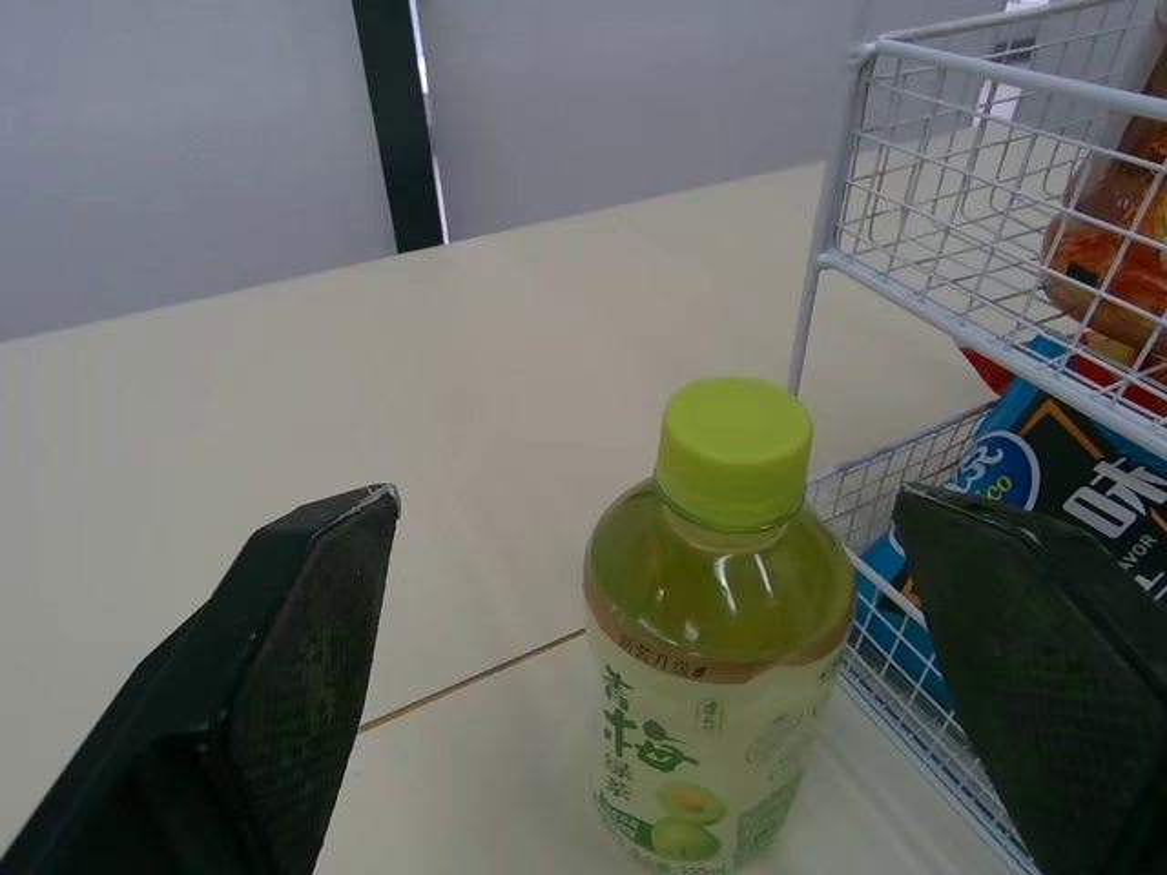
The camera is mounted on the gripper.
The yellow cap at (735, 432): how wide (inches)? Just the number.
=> 1.1
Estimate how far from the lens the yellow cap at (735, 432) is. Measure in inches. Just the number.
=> 5.4
